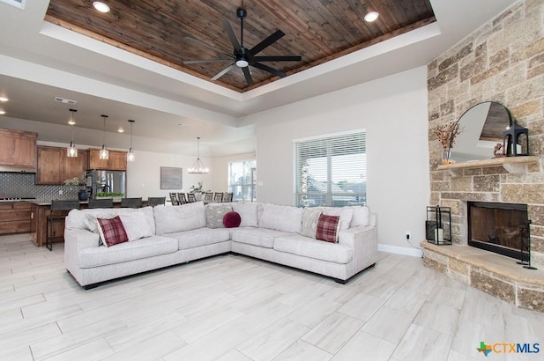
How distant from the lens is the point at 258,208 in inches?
195

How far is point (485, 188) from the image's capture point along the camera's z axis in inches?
134

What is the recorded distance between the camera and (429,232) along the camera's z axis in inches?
158

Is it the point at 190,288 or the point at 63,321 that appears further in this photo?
the point at 190,288

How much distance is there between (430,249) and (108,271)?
4184 millimetres

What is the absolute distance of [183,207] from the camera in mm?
4589

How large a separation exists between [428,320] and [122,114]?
20.9ft

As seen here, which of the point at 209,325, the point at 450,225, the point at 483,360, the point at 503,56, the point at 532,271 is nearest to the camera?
the point at 483,360

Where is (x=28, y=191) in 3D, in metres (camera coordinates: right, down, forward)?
(-6.59, 0.30, 7.18)

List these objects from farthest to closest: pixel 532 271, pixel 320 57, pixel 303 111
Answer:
pixel 303 111, pixel 320 57, pixel 532 271

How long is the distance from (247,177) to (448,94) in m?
8.27

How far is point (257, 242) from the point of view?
4109 millimetres

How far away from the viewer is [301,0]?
3.17m

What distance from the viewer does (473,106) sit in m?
3.52

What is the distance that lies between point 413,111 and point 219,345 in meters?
4.40

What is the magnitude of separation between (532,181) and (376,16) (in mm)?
2631

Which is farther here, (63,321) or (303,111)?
(303,111)

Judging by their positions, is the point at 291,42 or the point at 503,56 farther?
the point at 291,42

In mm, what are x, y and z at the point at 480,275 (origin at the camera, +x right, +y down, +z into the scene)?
(2293, 1045, 2969)

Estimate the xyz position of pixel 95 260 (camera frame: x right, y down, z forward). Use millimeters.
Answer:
(-2028, 917, 3056)

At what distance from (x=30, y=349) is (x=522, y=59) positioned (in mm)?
5260

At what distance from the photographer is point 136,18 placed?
344 cm

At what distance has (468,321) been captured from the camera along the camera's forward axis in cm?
229
